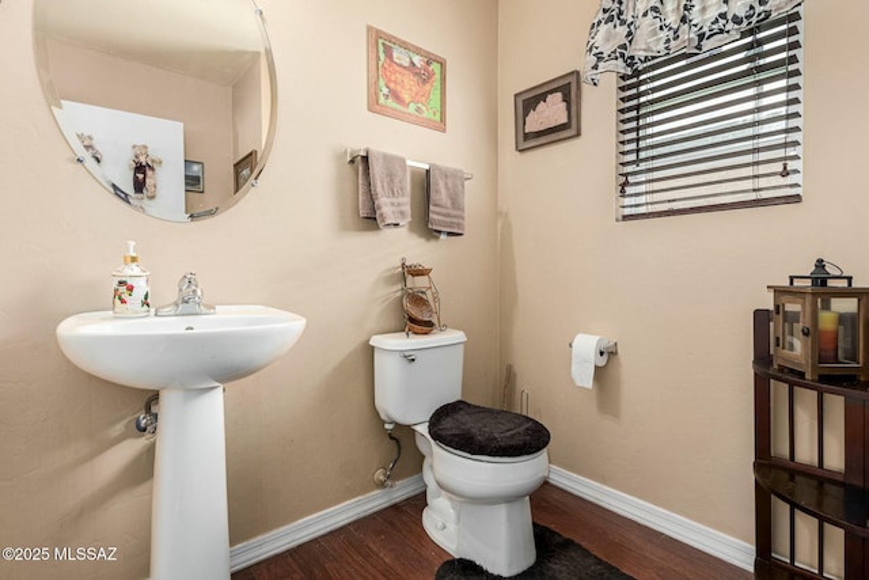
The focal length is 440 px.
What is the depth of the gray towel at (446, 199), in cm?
191.8
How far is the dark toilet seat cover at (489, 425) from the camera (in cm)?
143.3
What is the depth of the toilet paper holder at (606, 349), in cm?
179.9
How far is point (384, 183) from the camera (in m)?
1.708
